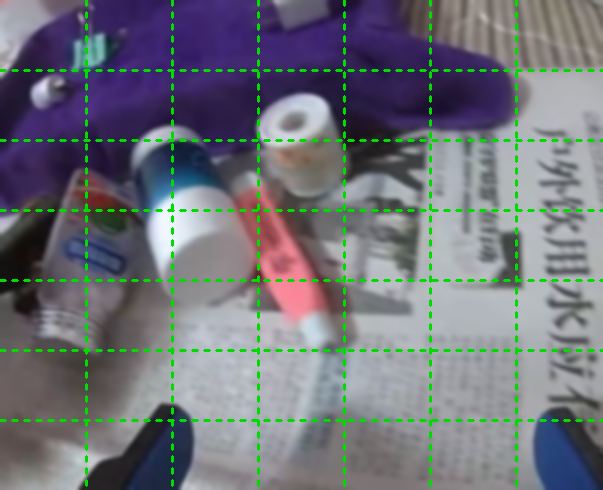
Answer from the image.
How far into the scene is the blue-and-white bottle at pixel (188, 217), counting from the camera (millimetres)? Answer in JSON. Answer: {"estimate_mm": 163}
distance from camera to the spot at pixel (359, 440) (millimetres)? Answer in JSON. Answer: {"estimate_mm": 132}
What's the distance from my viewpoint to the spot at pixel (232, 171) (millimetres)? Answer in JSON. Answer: {"estimate_mm": 221}
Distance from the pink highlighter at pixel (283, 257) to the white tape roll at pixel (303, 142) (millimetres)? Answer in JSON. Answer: {"estimate_mm": 42}
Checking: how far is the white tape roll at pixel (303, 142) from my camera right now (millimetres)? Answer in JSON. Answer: {"estimate_mm": 175}
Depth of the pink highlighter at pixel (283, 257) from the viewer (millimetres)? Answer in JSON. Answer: {"estimate_mm": 169}
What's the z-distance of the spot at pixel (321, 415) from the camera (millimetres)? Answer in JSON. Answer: {"estimate_mm": 141}
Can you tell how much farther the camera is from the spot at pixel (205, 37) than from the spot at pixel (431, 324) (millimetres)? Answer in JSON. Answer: {"estimate_mm": 158}
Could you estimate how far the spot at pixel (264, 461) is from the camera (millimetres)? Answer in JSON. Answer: {"estimate_mm": 136}
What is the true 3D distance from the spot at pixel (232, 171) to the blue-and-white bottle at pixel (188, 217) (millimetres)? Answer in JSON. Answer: {"estimate_mm": 63}
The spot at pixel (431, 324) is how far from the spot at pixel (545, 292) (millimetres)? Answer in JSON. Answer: {"estimate_mm": 38}
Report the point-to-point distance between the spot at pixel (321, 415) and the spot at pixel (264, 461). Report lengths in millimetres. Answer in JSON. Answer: {"estimate_mm": 23}
